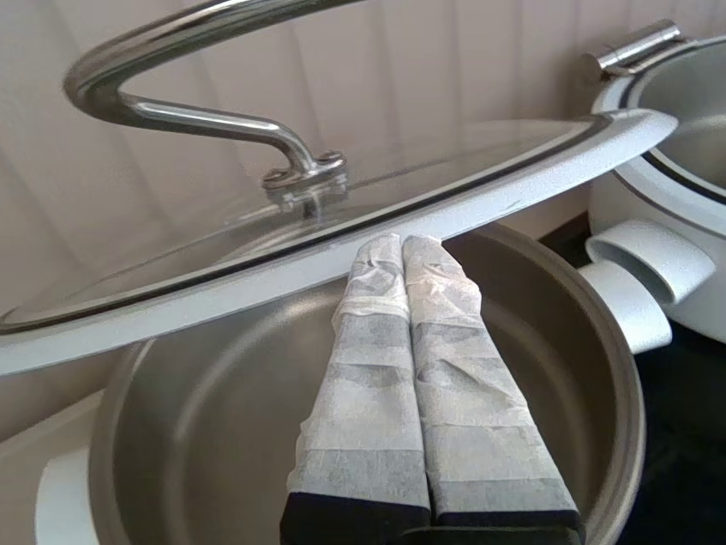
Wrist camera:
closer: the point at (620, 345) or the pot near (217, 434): the point at (620, 345)
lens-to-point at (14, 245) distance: 0.39 m
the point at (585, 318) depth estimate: 0.34 m
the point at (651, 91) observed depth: 0.48 m
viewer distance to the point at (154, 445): 0.37 m
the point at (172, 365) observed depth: 0.40 m
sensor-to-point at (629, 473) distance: 0.26 m
